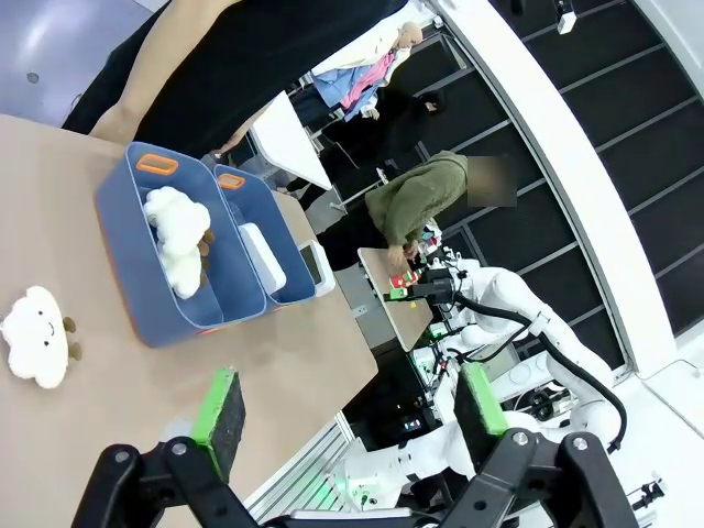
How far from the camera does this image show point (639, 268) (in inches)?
134.74

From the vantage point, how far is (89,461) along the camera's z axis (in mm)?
315

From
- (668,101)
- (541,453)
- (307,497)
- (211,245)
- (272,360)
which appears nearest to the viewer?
(541,453)

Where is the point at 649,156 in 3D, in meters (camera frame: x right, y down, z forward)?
(3.165, -1.202, 3.279)

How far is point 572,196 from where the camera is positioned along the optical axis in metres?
3.666

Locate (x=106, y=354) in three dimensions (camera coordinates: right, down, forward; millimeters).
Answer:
(-290, 100, 404)

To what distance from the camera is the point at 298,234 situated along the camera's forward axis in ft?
3.582

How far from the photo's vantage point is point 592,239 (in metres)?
3.621

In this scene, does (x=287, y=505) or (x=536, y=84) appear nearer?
(x=287, y=505)

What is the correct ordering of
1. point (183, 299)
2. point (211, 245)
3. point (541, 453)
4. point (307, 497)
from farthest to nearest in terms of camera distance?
1. point (307, 497)
2. point (211, 245)
3. point (183, 299)
4. point (541, 453)

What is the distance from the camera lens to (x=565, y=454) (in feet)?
0.287

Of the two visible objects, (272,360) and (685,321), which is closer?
(272,360)

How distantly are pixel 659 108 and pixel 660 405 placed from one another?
10.086ft

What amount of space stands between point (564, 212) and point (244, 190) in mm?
4006

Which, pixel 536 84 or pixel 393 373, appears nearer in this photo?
pixel 393 373

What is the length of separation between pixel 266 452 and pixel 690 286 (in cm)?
455.8

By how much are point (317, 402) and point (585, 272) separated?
4078 mm

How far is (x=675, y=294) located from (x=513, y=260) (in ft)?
6.390

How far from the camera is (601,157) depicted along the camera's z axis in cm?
350.2

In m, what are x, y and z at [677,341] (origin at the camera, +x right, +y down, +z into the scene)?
(3.511, 0.772, 3.230)

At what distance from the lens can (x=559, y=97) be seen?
11.832 ft

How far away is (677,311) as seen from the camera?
3237 millimetres

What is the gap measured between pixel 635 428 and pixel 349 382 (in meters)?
3.177
